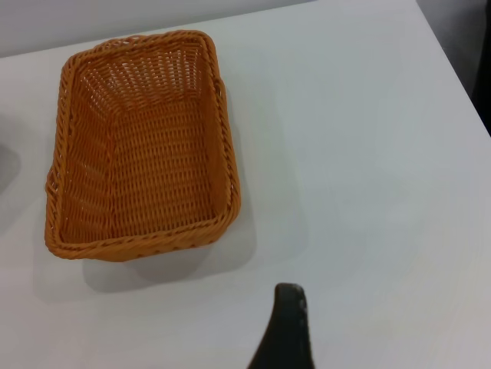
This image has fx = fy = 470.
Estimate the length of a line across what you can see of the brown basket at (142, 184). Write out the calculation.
Physical span ≈ 20.3 cm
Edge pixels: (53, 159), (229, 133)
Apparent span = √((229 − 53)² + (159 − 133)²) = 178 px
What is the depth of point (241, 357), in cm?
46.8
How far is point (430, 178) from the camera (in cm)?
54.7
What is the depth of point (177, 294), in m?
0.512
